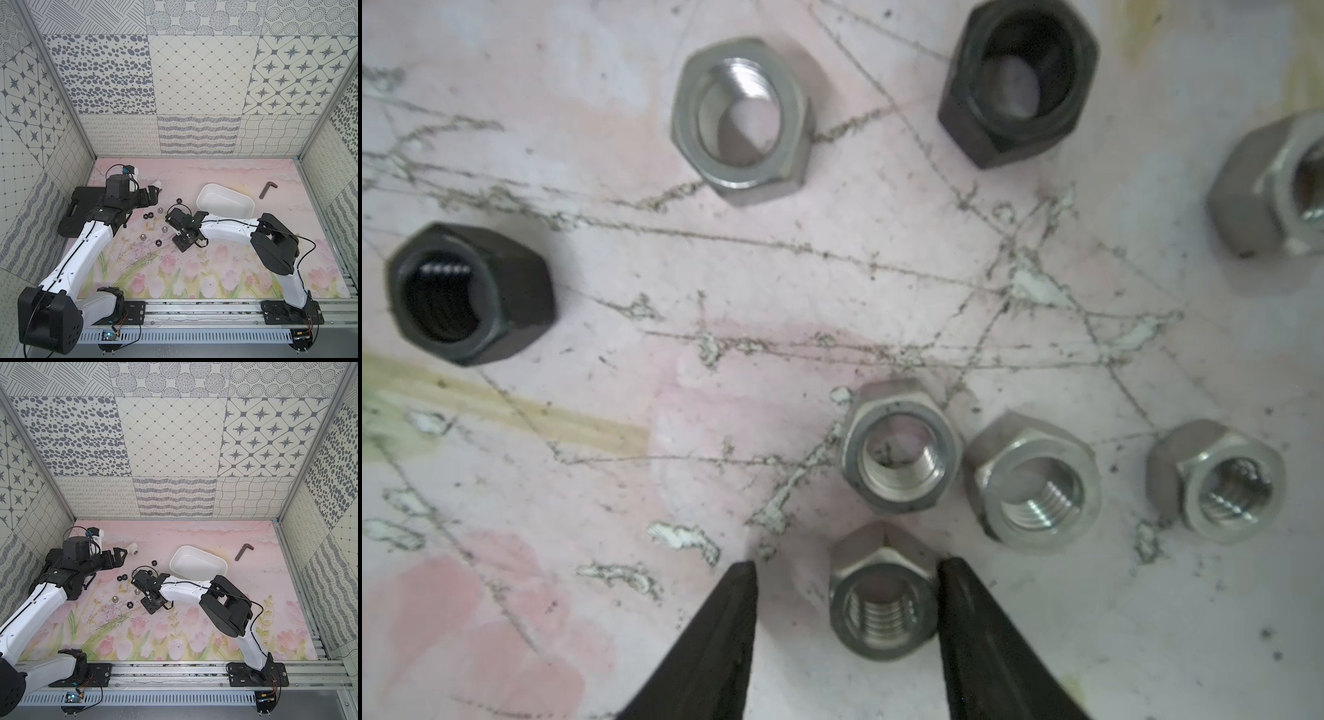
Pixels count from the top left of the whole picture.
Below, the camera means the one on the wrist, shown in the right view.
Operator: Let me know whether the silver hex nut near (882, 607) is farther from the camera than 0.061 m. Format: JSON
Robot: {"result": true}
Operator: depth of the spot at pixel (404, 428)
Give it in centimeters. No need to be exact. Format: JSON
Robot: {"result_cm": 9}
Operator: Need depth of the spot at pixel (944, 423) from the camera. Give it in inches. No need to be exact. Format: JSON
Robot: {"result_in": 3}
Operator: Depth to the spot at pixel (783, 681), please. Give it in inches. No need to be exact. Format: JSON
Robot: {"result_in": 4}
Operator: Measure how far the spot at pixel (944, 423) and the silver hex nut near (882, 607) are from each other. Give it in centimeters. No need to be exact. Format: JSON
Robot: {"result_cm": 5}
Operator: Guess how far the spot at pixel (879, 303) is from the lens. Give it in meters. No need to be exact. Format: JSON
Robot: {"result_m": 0.09}
